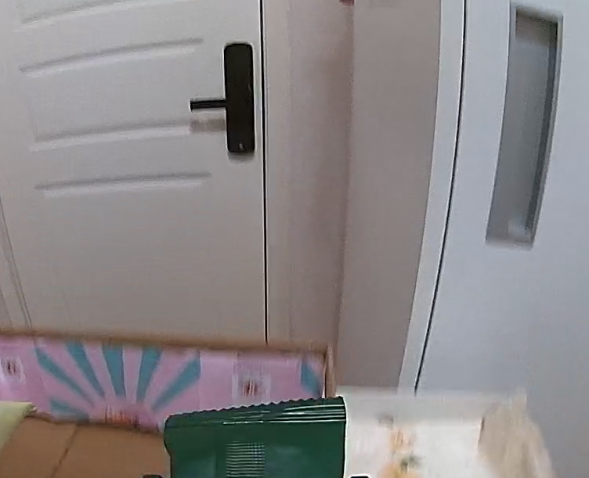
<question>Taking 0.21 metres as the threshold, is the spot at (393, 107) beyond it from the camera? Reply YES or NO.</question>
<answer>YES</answer>
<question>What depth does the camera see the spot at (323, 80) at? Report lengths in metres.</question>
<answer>Maybe 1.072 metres.</answer>
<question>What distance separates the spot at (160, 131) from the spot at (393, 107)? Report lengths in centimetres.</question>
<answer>Straight line: 75.6 centimetres.</answer>
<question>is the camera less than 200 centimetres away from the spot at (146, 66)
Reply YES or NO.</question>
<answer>YES</answer>
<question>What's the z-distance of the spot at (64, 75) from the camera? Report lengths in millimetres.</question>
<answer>Roughly 1067 millimetres from the viewpoint.</answer>
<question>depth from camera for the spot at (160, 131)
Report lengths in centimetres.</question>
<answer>112.4 centimetres or so.</answer>
